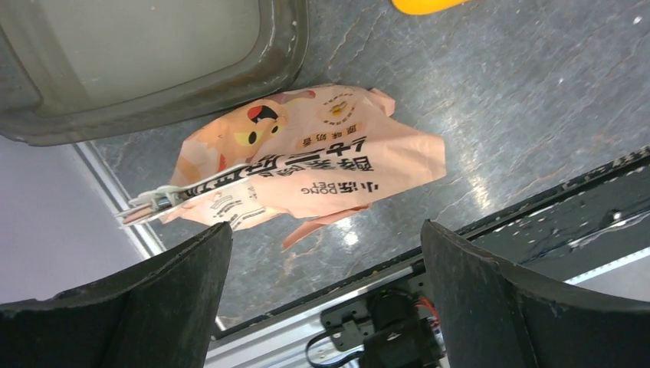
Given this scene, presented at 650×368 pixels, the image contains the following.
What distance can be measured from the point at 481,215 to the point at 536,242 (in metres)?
0.09

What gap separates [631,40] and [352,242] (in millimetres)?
406

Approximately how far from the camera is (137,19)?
0.37 m

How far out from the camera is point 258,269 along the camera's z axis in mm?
455

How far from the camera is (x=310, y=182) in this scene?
10.97 inches

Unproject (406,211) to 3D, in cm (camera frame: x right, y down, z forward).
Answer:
(10.0, 3.6, 43.3)

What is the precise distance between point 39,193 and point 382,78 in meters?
0.43

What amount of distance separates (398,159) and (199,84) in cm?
18.6

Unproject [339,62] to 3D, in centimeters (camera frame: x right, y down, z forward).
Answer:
(1.1, -14.2, 38.3)

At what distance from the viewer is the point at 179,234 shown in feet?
1.45

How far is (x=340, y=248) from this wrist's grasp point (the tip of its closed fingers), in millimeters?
306

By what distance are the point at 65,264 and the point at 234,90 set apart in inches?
11.72

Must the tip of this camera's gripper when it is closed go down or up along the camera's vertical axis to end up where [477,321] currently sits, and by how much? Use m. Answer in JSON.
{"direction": "down", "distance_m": 0.020}

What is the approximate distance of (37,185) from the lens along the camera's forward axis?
0.39 metres

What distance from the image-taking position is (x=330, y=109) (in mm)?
278

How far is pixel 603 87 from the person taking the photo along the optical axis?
39.2cm

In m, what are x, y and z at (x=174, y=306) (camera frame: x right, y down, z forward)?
(-0.043, 0.034, 0.091)

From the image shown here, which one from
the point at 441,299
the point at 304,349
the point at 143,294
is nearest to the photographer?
the point at 143,294

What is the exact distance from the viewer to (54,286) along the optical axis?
36.8 cm

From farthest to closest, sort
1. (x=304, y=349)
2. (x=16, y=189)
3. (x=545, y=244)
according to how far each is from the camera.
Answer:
(x=304, y=349)
(x=545, y=244)
(x=16, y=189)

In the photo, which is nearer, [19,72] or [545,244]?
[19,72]

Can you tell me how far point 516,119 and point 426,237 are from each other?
33.7cm

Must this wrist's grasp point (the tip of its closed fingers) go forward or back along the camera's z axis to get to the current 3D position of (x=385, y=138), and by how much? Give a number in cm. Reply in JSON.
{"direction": "forward", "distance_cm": 6.9}

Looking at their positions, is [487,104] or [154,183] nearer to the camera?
[487,104]

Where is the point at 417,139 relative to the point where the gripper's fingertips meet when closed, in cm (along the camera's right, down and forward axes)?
(5.7, -4.8, 6.2)

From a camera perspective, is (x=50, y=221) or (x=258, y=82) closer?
(x=258, y=82)

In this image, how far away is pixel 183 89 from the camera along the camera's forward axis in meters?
0.29
